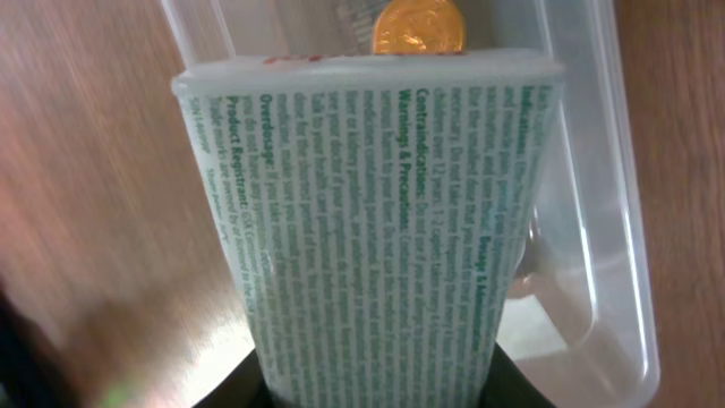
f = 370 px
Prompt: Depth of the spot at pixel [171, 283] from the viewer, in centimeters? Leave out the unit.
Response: 26.8

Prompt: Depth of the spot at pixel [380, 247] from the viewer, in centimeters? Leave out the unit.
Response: 6.0

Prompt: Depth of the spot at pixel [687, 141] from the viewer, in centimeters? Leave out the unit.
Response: 20.7

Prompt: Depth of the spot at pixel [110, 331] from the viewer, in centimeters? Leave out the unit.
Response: 28.4

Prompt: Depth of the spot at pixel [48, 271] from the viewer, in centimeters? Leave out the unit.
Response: 27.7

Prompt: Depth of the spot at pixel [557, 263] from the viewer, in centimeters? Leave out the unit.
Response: 23.2

